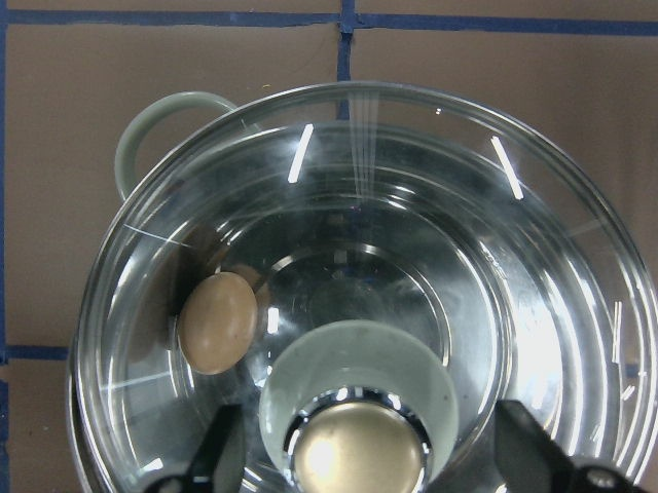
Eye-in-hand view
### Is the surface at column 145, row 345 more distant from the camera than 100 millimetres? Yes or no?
Yes

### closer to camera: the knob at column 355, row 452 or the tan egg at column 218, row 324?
the knob

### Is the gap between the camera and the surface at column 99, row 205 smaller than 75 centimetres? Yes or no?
Yes

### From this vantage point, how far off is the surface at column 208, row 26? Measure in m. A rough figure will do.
Roughly 0.33 metres from the viewpoint.

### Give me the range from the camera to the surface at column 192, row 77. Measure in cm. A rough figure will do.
It's 33 centimetres away.

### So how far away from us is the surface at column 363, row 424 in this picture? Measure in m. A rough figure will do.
The depth is 0.15 metres.

